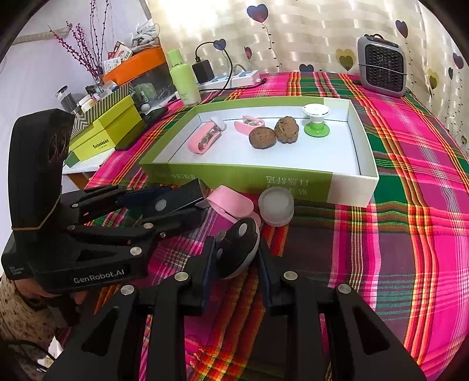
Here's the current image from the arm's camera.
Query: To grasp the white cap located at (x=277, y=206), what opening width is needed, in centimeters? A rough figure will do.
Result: The white cap located at (x=277, y=206): about 3 centimeters.
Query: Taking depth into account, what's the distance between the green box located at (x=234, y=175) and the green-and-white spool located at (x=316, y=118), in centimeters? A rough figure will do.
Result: 12 centimeters
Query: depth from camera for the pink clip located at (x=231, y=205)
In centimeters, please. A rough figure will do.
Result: 13 centimeters, roughly.
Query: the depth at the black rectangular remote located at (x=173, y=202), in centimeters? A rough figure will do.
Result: Depth: 16 centimeters.
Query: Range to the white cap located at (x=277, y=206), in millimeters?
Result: Approximately 129 millimeters.
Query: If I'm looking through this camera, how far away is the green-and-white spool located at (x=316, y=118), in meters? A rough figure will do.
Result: Depth: 0.18 meters.
